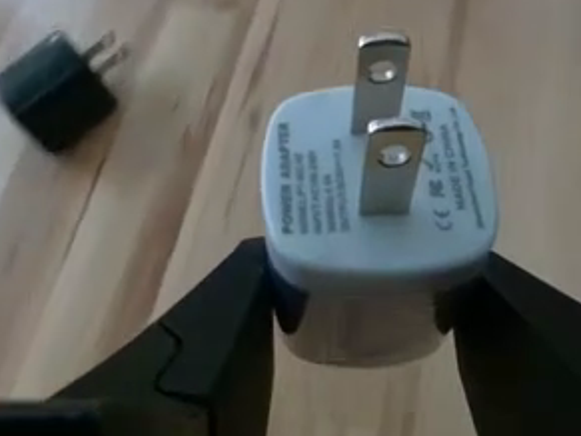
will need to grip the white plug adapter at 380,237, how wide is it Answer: 2.8 centimetres, roughly.
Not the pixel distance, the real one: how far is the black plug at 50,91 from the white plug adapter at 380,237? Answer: roughly 21.9 centimetres
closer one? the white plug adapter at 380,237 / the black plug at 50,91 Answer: The white plug adapter is closest.
